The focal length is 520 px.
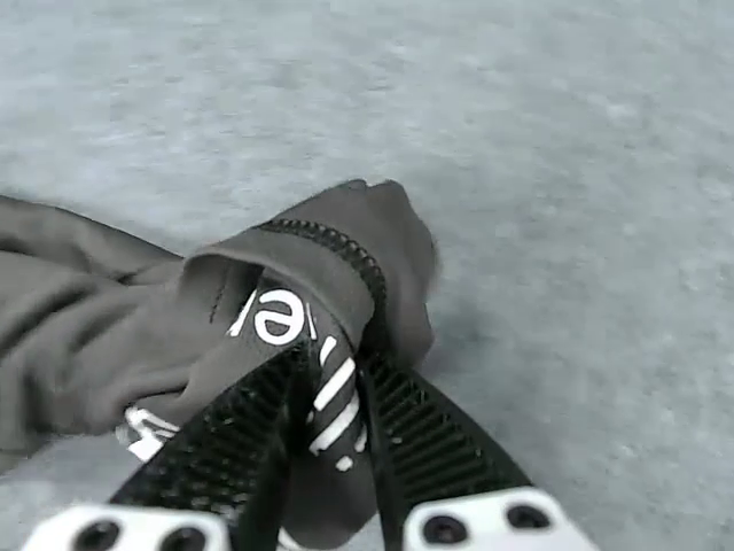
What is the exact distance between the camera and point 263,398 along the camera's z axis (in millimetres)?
107

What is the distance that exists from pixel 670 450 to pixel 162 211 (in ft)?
0.918

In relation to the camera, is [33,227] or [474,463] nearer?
[474,463]

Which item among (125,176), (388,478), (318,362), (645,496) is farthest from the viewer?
(125,176)

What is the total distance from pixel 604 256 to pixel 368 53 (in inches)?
6.72

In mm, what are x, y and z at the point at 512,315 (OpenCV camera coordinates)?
(80, 23, 264)

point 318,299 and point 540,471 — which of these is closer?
point 318,299

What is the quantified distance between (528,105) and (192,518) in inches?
10.86

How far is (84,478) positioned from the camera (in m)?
0.246

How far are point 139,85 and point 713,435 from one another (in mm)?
349

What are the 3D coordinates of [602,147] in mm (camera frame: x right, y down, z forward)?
(135, -66, 284)

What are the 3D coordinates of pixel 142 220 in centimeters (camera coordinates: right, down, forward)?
(-11.1, -2.5, 27.4)

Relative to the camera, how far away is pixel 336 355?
124 mm

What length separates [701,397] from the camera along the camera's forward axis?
256 millimetres

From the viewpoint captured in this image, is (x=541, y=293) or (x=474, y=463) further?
(x=541, y=293)

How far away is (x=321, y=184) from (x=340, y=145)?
0.025 metres

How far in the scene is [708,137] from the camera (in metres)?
0.286

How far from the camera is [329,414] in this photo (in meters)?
0.121

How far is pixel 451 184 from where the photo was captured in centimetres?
28.1

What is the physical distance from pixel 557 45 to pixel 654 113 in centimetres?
6.5

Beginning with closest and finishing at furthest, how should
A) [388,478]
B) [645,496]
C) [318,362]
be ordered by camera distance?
[388,478] < [318,362] < [645,496]

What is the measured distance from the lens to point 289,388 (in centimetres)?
11.0

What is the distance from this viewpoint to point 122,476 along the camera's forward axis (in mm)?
246
